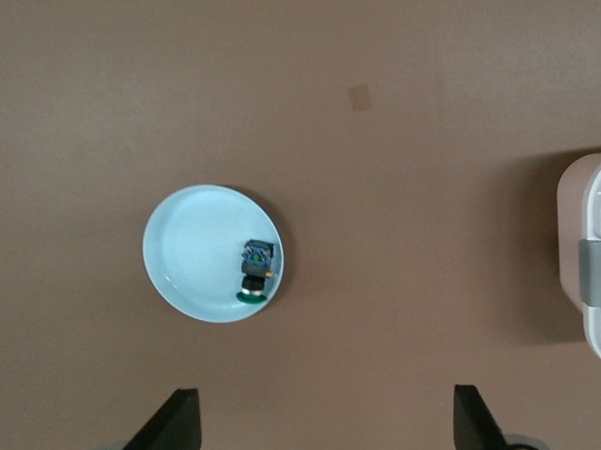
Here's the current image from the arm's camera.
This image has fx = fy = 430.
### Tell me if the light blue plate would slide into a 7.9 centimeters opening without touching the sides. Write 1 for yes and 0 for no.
0

